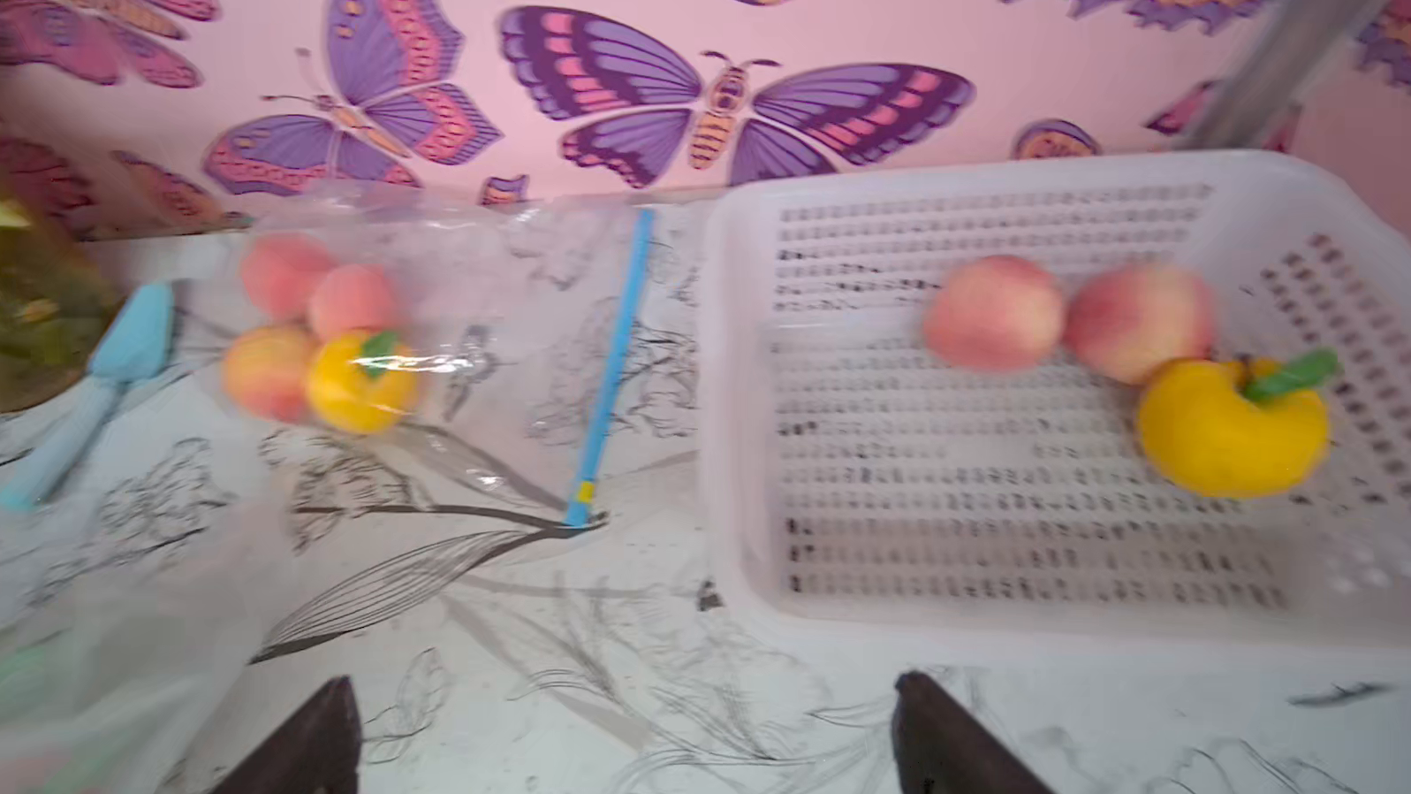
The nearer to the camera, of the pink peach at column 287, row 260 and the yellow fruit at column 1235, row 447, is the yellow fruit.
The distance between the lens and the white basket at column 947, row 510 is 36.2 centimetres.
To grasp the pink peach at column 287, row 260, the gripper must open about 5.9 centimetres.
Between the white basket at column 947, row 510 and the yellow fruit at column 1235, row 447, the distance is 13.5 centimetres.
